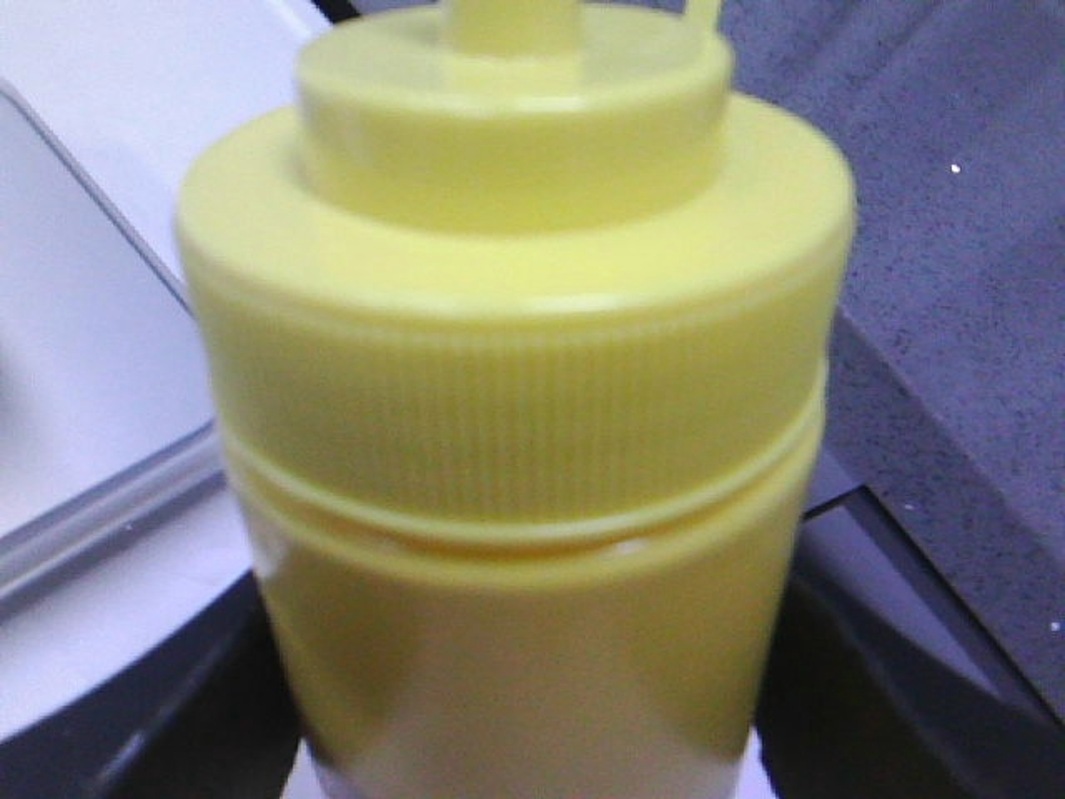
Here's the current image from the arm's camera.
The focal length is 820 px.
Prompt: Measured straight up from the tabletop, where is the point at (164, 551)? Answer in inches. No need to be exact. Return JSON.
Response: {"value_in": 0}

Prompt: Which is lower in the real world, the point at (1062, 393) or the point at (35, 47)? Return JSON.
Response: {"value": "point at (35, 47)"}

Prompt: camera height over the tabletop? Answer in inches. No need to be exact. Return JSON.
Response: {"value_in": 9}

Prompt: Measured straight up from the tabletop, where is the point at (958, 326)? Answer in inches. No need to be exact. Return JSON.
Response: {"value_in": 3}

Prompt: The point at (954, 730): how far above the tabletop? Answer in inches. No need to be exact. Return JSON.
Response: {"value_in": 7}

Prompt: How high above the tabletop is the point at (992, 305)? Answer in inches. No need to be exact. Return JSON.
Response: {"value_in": 3}

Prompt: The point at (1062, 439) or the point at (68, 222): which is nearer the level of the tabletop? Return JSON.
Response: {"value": "point at (68, 222)"}

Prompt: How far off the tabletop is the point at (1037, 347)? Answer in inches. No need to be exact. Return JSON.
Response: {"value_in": 3}

